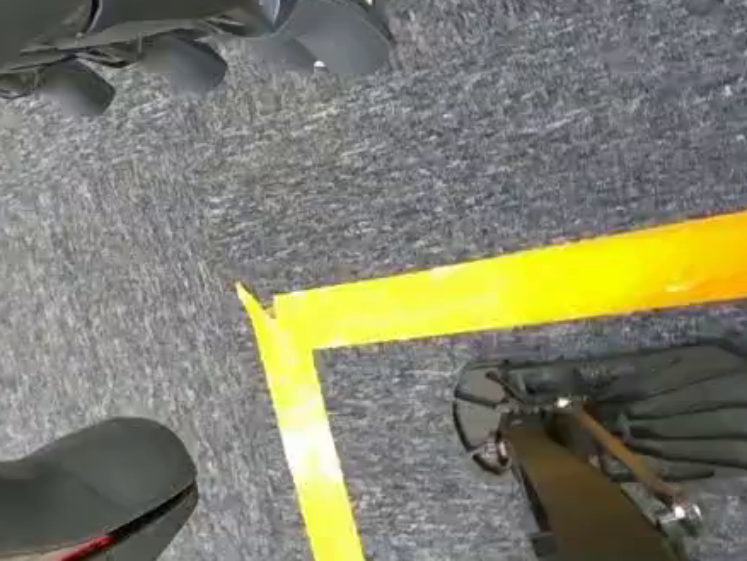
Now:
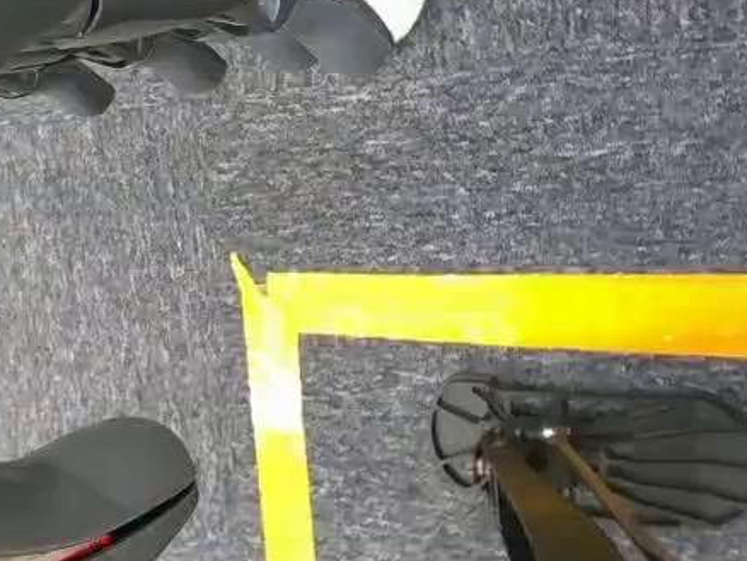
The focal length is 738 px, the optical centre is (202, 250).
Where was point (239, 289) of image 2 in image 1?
[249, 317]
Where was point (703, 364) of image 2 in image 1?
[703, 310]
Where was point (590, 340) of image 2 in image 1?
[590, 306]
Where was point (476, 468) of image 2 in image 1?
[499, 450]
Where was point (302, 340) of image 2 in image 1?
[317, 356]
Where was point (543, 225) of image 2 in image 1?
[522, 203]
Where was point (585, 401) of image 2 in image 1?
[598, 367]
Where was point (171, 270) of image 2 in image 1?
[182, 309]
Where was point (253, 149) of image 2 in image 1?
[239, 179]
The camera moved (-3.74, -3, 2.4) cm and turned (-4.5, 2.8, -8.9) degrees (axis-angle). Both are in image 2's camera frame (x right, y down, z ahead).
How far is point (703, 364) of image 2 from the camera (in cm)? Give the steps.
Match in image 1: (703, 310)
Lens distortion: small
With the camera's turn undone = (703, 310) rotated by (4.5, -2.8, 8.9) degrees = (639, 322)
Disparity in x = 639 − 703 = -64 px
Pixels from centre = 639 − 202 = 437 px
Depth = (focal length × move right − pixels from centre × move ahead) / disparity = (738 × (-3.74) − 437 × 2.4) / (-64) = (-2760.12 − 1048.8) / (-64) = -3808.92 / (-64) = 59.5 cm
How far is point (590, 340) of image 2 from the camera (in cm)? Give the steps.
Match in image 1: (590, 306)
Lens distortion: small
With the camera's turn undone = (590, 306) rotated by (4.5, -2.8, 8.9) degrees = (535, 302)
Disparity in x = 535 − 590 = -55 px
Pixels from centre = 535 − 202 = 333 px
Depth = (focal length × move right − pixels from centre × move ahead) / disparity = (738 × (-3.74) − 333 × 2.4) / (-55) = (-2760.12 − 799.2) / (-55) = -3559.32 / (-55) = 64.7 cm
